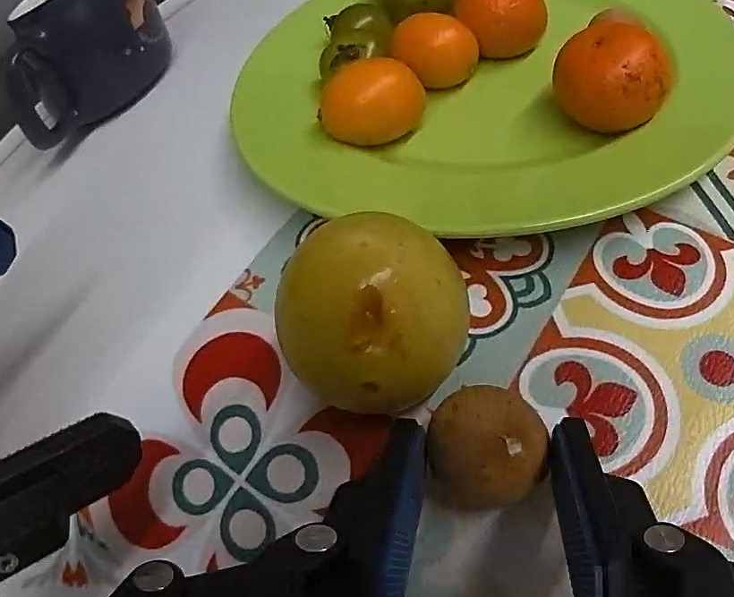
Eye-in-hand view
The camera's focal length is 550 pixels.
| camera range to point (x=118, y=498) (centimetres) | 15.5 |
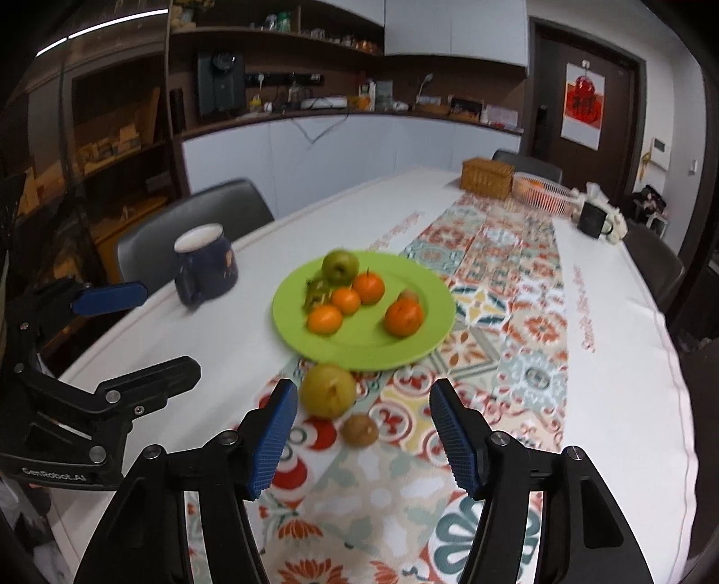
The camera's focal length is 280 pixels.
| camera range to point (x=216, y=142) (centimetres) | 77.3 |
